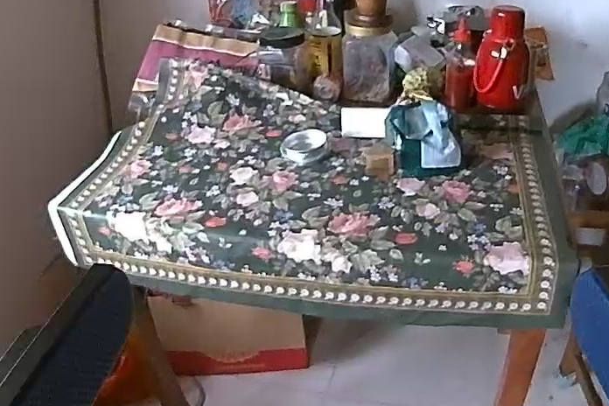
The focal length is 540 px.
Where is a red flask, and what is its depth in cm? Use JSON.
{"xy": [501, 64], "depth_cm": 89.9}
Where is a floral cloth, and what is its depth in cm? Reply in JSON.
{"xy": [195, 202], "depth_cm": 74.1}
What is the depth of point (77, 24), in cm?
130.7
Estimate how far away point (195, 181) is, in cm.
79.3
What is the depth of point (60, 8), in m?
1.240
